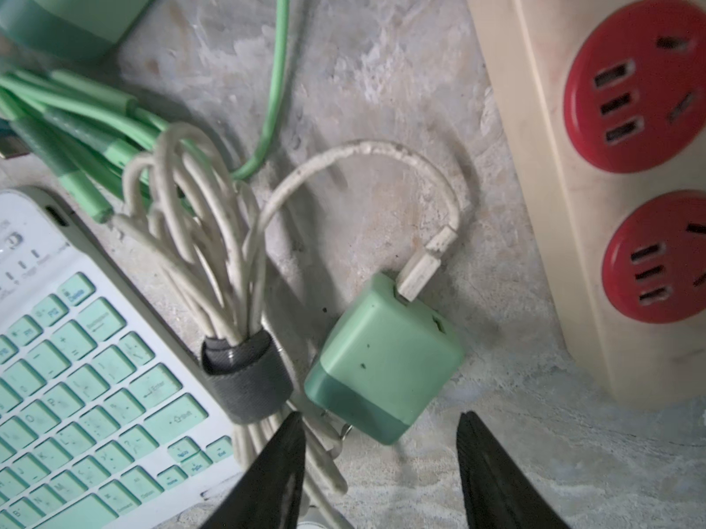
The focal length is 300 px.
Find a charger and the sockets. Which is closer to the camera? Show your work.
Charger: at (384, 357), depth ≈ 10.2 cm
Sockets: at (645, 87), depth ≈ 7.5 cm
Comparison: 7.5 < 10.2
Answer: sockets
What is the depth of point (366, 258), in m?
0.120
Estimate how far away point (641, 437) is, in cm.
14.0
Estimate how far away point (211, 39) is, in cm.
9.9
